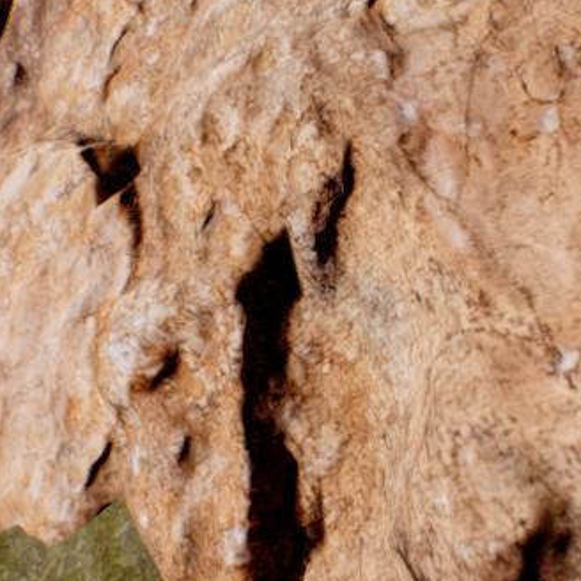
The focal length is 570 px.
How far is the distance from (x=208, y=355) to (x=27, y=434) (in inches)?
322

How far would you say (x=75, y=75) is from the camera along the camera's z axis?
2681 cm

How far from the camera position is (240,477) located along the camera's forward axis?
15183 millimetres

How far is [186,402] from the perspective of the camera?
16656 mm

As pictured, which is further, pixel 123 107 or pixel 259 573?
pixel 123 107

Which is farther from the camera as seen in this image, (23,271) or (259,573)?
(23,271)

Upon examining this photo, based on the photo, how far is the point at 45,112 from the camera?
27371 mm

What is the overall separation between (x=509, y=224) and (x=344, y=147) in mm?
4801

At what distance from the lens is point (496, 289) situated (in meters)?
10.9

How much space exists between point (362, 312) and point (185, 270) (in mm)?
5392

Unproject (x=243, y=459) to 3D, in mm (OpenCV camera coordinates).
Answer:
(-1047, 4234, 15216)

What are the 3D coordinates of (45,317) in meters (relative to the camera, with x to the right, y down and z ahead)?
(-8.18, 0.83, 21.60)

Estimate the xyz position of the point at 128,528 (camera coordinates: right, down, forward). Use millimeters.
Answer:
(-4440, 6776, 18056)

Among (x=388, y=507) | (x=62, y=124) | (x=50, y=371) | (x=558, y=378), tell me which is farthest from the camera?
(x=62, y=124)

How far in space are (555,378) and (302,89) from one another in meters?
9.91

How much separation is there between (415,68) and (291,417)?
31.8 feet

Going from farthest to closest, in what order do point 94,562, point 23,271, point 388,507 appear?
1. point 23,271
2. point 94,562
3. point 388,507

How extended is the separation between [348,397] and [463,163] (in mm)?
6578

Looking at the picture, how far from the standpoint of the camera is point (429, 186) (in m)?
13.0

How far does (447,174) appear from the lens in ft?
42.7

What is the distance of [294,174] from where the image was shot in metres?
15.0

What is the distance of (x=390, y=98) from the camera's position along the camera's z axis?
14.0m
